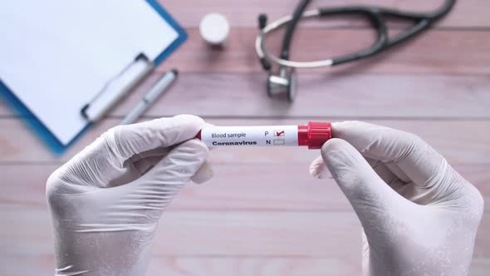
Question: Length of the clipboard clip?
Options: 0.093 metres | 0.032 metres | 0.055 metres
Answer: 0.093 metres

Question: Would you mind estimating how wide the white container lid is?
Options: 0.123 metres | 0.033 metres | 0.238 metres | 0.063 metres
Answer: 0.033 metres

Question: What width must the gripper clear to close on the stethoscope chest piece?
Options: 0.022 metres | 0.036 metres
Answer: 0.036 metres

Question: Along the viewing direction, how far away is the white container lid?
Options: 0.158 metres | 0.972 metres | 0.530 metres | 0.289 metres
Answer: 0.530 metres

